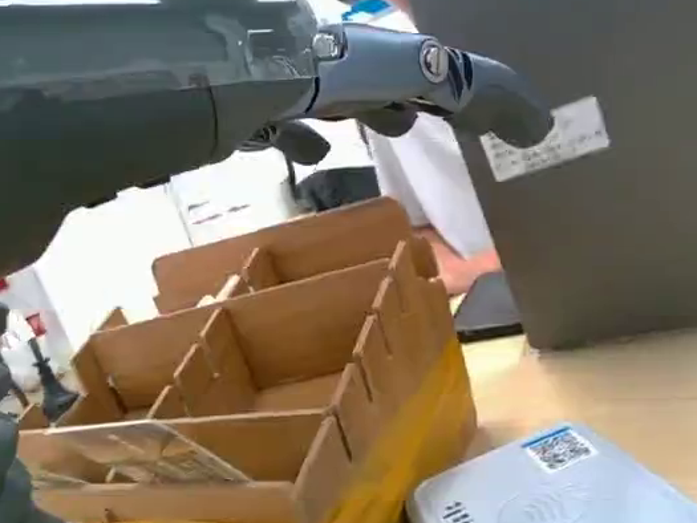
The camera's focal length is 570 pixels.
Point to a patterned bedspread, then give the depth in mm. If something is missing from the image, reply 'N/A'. N/A
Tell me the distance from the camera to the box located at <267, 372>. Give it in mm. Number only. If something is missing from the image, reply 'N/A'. 371
